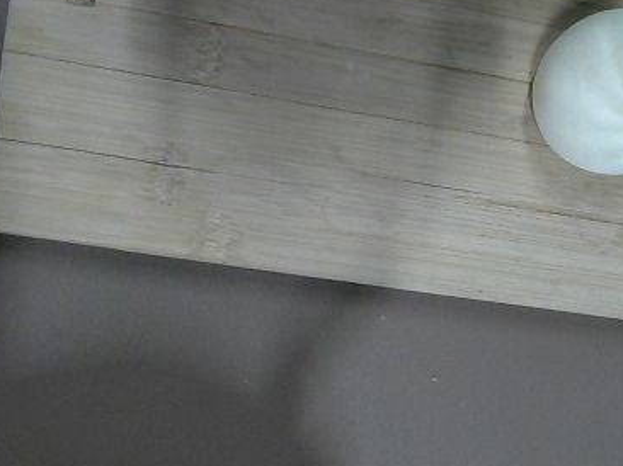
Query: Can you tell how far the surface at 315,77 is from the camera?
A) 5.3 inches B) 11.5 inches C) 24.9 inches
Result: B)
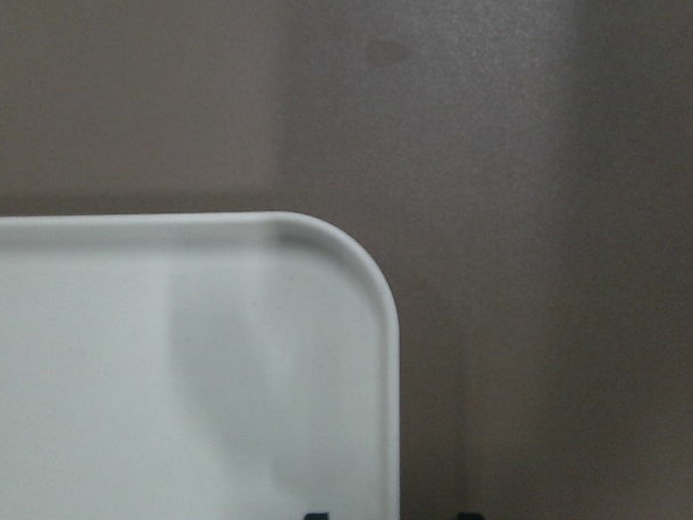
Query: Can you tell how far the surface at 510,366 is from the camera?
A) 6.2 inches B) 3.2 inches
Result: A)
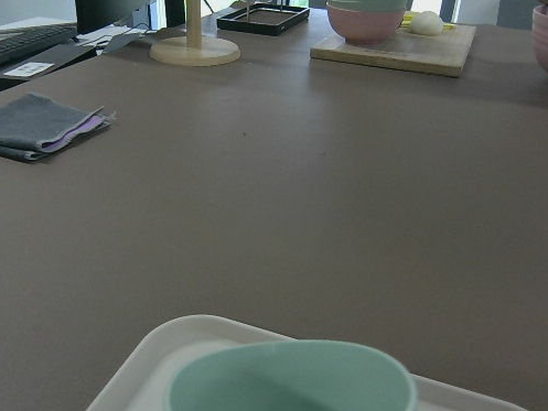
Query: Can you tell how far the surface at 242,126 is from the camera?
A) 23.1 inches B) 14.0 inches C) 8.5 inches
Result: A)
